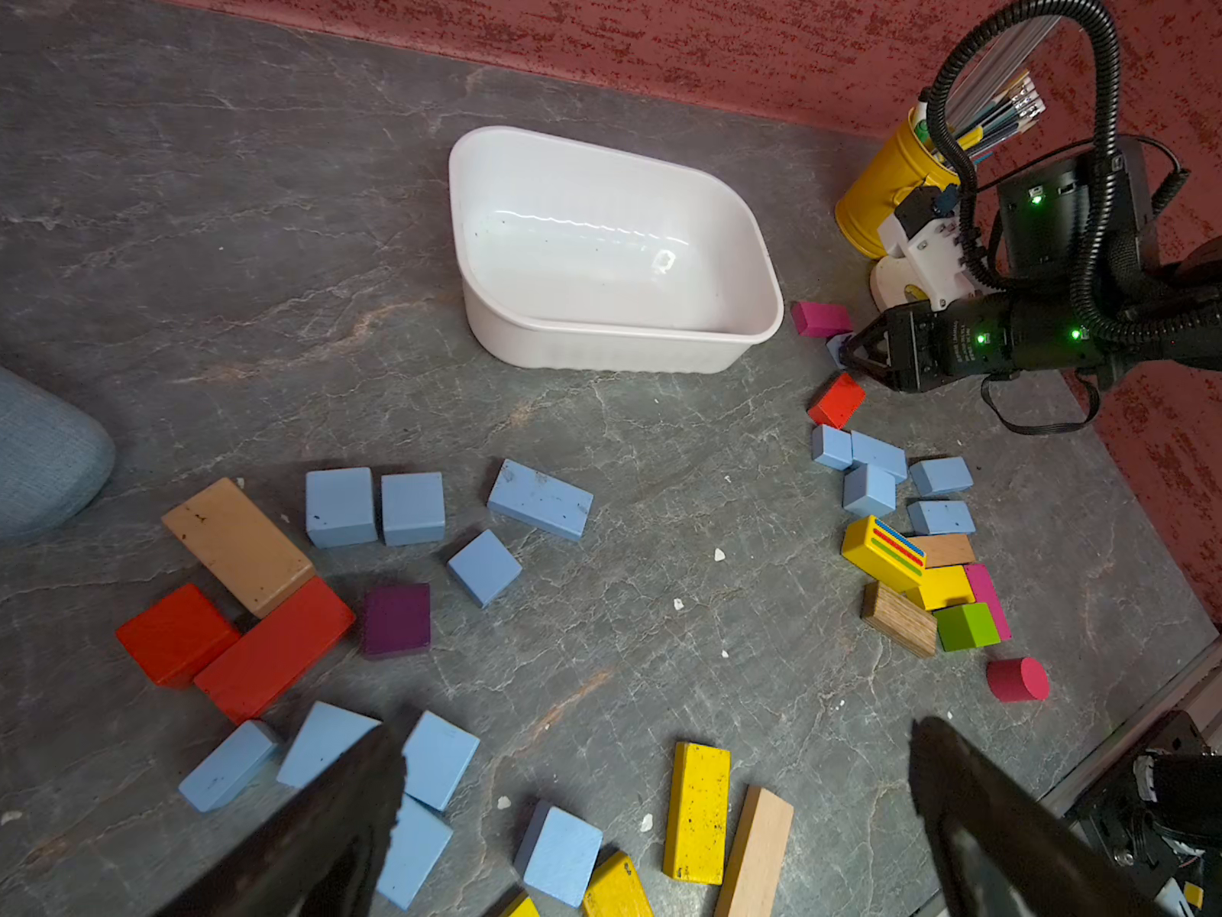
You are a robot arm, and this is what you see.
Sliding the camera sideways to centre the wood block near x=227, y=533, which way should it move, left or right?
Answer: left
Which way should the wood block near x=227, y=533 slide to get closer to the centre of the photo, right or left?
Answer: right
